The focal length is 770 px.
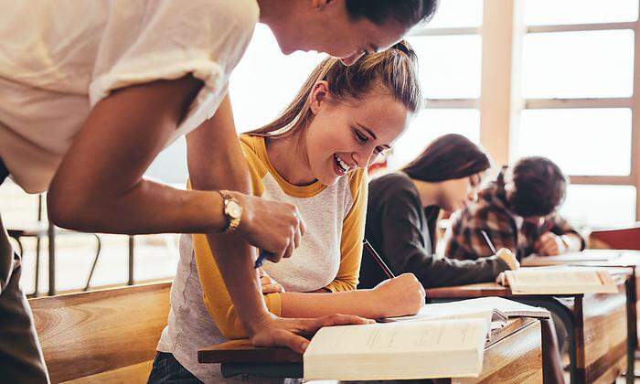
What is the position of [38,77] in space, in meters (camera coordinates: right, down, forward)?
(-0.30, -0.12, 0.81)

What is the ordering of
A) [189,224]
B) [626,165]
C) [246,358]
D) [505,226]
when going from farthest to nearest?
[626,165] > [505,226] > [246,358] > [189,224]

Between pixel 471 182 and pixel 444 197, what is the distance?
0.52ft

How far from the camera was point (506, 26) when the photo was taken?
5.58 m

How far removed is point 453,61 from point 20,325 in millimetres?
5229

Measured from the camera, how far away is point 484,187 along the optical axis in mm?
3186

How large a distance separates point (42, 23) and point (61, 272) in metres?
6.06

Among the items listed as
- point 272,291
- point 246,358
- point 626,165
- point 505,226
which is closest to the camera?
point 246,358

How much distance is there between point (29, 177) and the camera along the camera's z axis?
898mm

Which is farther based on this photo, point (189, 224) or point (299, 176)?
point (299, 176)

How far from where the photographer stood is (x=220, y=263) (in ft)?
3.88

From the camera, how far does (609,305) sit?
8.28 ft

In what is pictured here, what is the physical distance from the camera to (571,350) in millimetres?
2107

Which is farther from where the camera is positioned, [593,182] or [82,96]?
[593,182]

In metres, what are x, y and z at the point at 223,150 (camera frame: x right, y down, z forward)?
(-0.15, -0.06, 1.16)

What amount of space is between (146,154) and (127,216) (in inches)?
2.7

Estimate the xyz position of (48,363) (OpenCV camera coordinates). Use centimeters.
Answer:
(-52, 33, 146)

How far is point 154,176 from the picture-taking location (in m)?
3.09

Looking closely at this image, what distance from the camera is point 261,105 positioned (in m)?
5.77

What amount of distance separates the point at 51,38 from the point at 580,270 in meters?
1.74

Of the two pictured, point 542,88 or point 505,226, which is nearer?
point 505,226

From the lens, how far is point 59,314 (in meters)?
1.48

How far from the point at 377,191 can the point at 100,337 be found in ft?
3.32
